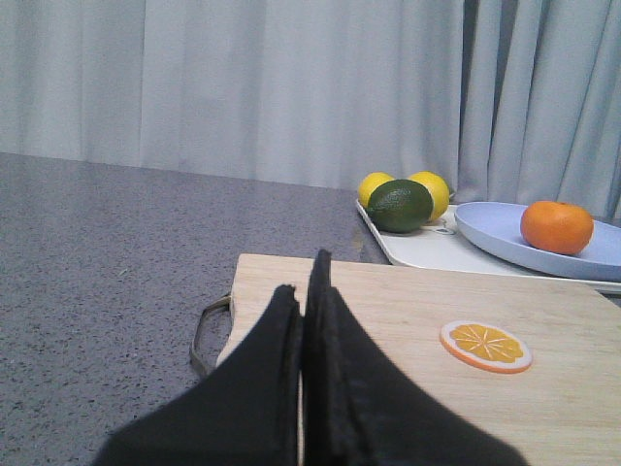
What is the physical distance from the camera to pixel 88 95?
72.6 centimetres

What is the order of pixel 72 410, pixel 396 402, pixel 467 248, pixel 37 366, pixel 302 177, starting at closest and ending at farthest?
pixel 396 402
pixel 72 410
pixel 37 366
pixel 467 248
pixel 302 177

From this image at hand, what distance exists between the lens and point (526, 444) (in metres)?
0.233

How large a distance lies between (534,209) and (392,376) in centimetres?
53.5

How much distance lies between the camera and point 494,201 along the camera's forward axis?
82.3 cm

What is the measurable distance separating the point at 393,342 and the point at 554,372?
0.326 feet

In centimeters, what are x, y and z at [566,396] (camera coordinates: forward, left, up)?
(27.4, -14.5, -10.6)

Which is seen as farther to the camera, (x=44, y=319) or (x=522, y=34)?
(x=522, y=34)

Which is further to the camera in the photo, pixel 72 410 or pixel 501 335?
pixel 501 335

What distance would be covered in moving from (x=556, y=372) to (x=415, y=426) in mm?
281

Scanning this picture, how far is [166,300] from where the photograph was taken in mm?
358

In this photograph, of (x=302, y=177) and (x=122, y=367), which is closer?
(x=122, y=367)

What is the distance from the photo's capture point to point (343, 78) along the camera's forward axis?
0.741 metres

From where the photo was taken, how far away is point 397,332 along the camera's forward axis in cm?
32.0

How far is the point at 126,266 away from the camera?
409mm

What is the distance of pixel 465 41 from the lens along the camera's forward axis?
733 millimetres

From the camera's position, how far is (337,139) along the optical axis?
2.530 ft

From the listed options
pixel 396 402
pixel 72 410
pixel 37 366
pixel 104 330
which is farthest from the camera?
pixel 104 330

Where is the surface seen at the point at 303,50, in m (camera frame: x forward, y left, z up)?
(0.727, 0.012, 0.244)

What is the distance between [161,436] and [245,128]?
0.722 meters

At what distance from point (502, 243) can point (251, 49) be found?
1.502 ft

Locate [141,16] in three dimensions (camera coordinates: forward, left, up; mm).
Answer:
(698, 247, 284)
